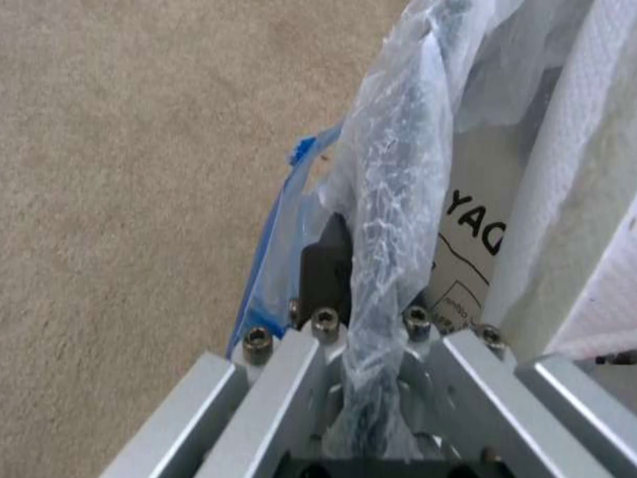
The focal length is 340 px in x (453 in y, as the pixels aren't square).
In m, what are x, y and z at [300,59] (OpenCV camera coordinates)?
(-0.025, -0.195, 0.489)

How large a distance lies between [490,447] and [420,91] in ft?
0.243

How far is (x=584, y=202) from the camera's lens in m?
0.119

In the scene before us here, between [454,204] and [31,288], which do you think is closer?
[454,204]

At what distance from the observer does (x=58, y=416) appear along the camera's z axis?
0.269 meters

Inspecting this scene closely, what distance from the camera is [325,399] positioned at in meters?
0.097

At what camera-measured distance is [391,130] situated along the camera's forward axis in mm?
105

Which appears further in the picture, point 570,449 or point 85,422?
point 85,422

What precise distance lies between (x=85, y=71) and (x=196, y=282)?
238mm

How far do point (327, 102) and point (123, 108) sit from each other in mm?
254

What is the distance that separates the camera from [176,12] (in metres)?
0.458

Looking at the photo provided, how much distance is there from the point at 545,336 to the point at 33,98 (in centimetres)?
47.5

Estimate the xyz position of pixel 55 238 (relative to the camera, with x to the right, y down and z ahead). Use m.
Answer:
(-0.247, -0.001, 0.315)

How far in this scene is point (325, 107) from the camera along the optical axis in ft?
1.536

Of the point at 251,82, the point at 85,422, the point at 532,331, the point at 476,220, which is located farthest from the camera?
the point at 251,82

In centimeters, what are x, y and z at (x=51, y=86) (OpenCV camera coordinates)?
(-29.4, -12.6, 36.9)

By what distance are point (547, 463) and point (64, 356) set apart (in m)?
0.344

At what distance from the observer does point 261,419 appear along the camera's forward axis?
0.227ft

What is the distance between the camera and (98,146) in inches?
14.15

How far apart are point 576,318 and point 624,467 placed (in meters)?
0.070

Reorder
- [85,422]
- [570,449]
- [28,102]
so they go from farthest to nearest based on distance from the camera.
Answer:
1. [28,102]
2. [85,422]
3. [570,449]

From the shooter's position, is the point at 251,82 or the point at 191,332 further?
the point at 251,82

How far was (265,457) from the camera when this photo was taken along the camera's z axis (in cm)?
6.4
